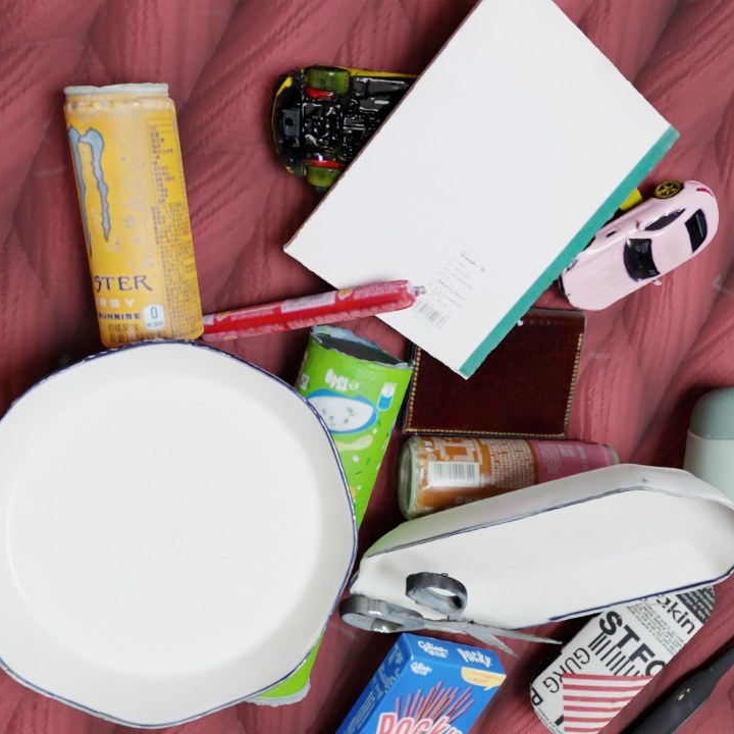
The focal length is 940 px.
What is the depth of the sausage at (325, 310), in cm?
56.8
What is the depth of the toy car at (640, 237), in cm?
63.0
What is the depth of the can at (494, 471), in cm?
64.2
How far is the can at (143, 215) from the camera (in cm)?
53.3
